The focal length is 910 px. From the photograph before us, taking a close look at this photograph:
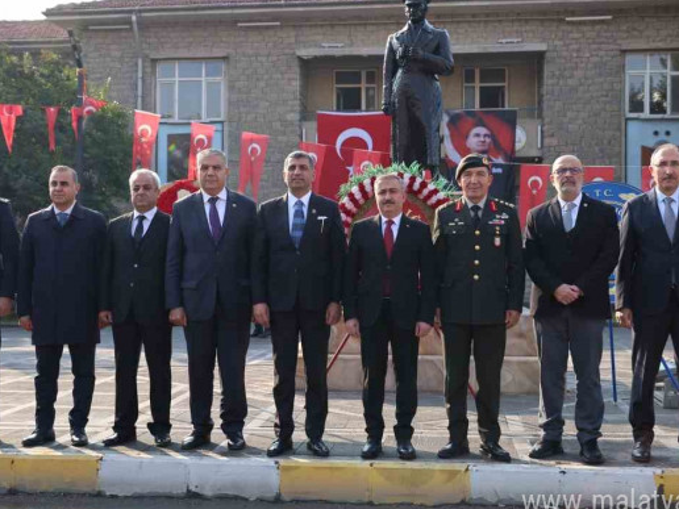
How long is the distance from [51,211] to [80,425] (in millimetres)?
1557

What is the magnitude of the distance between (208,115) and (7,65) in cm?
644

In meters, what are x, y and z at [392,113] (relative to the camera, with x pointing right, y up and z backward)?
(0.58, 1.54, -9.97)

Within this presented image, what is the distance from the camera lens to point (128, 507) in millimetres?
5375

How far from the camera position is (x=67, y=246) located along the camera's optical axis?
6439 mm

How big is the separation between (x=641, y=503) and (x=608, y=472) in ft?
0.81

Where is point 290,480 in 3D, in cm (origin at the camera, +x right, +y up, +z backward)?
(-30, -139, -558)

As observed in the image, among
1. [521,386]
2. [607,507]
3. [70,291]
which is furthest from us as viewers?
[521,386]

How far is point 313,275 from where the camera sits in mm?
6124

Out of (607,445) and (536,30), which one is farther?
(536,30)

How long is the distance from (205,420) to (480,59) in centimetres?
2404

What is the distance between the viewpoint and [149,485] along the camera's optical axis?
5.63 meters

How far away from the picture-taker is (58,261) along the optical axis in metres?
6.42

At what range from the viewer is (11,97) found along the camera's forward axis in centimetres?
2387

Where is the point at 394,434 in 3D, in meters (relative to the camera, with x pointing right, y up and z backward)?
(0.39, -1.31, -6.63)

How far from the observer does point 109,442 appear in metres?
6.30

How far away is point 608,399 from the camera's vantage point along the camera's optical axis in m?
9.20

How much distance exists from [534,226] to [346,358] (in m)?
3.63

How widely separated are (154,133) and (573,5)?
14878 millimetres

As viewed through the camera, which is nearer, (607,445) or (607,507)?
(607,507)

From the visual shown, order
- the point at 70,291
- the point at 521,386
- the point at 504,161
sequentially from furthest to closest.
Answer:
the point at 504,161
the point at 521,386
the point at 70,291

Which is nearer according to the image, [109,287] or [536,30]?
[109,287]

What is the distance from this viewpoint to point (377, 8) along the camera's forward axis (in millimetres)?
27537
